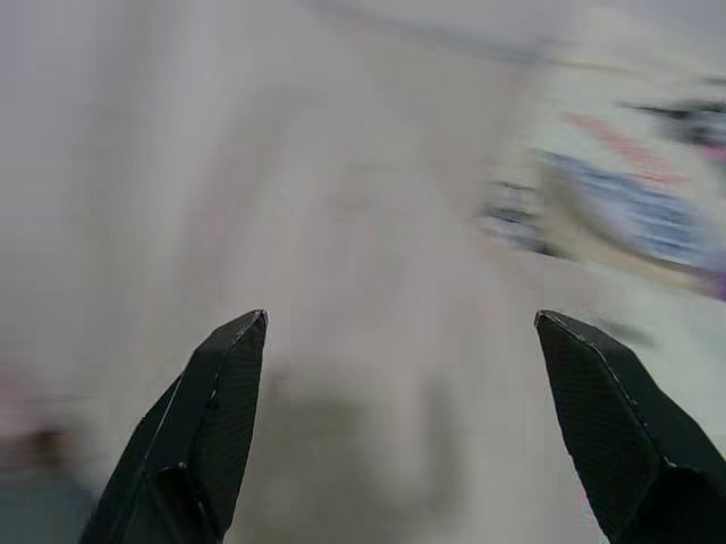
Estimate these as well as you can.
Give me the depth of point (457, 492). (Unit: mm) Answer in JSON.
Answer: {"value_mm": 190}
Give me the depth of point (386, 462). (Unit: mm) Answer in JSON.
Answer: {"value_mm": 180}
Give me the depth of point (466, 42). (Unit: mm) Answer in JSON.
Answer: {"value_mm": 834}
